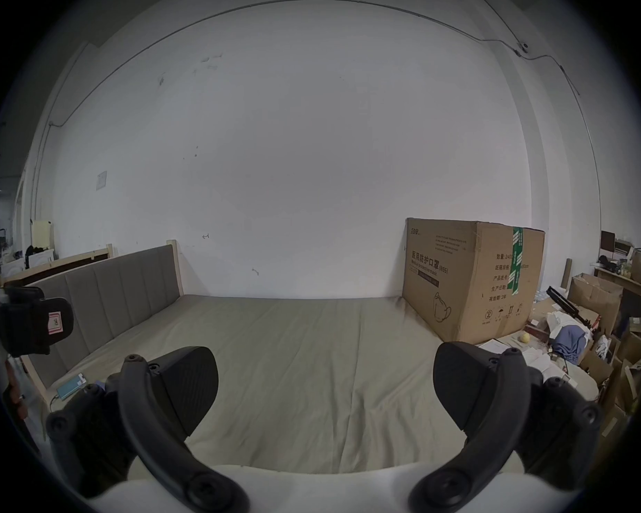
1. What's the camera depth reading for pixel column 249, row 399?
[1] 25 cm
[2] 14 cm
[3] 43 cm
[3] 43 cm
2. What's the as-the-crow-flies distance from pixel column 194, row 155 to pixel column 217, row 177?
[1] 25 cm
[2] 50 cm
[1] 25 cm
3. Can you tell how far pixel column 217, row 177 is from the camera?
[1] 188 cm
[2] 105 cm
[2] 105 cm
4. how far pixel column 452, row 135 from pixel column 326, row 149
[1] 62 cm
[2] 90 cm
[2] 90 cm
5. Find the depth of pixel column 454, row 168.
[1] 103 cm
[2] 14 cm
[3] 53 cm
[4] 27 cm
[1] 103 cm
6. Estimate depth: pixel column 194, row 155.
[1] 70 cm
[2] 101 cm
[2] 101 cm
